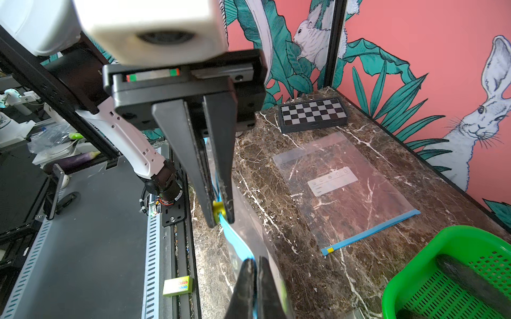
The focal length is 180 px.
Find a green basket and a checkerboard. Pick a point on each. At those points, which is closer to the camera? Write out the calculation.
Green basket: at (419, 290), depth ≈ 36.3 cm
Checkerboard: at (314, 114), depth ≈ 67.5 cm
Depths: 36.3 < 67.5
Answer: green basket
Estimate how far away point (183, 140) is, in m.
0.10
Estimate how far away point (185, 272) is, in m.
0.45
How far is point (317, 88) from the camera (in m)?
0.88
